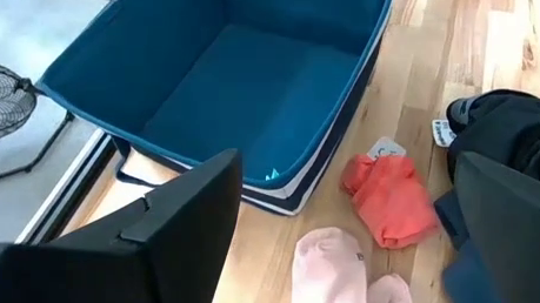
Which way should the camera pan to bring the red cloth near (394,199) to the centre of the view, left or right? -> right
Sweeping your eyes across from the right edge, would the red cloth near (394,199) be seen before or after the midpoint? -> before
